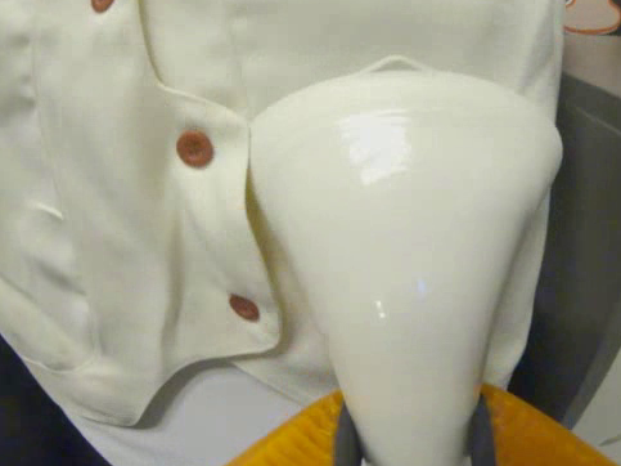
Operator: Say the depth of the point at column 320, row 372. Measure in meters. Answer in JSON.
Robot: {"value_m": 0.199}
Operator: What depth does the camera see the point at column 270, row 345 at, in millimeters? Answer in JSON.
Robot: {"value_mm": 194}
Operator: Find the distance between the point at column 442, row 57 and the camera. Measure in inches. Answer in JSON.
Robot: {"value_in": 5.4}
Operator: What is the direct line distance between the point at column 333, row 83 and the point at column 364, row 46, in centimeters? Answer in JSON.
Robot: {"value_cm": 2.0}
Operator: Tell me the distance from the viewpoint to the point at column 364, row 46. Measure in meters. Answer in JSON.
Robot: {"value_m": 0.138}
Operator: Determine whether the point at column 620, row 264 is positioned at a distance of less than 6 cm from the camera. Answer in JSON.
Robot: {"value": false}
